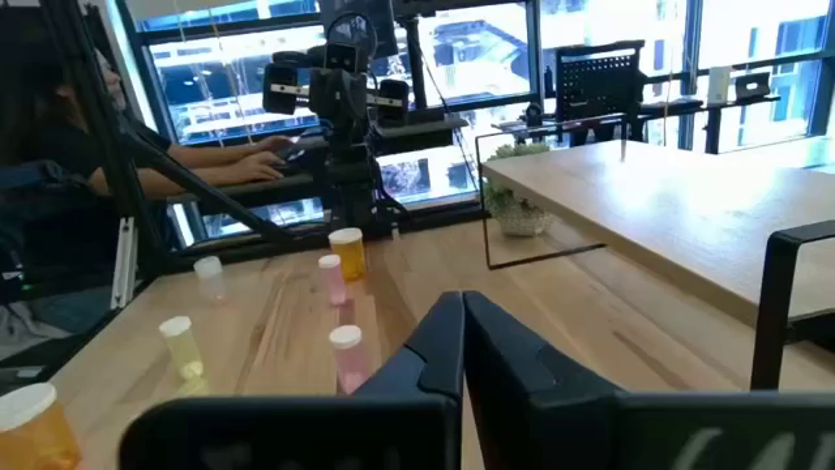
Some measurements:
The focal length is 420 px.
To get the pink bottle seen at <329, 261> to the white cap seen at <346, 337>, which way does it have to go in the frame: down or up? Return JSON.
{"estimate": "down"}

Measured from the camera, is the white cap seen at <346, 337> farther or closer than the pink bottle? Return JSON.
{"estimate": "closer"}

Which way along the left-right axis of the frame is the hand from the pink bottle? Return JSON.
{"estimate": "right"}

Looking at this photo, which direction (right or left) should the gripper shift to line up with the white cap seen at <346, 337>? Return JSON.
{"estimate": "left"}

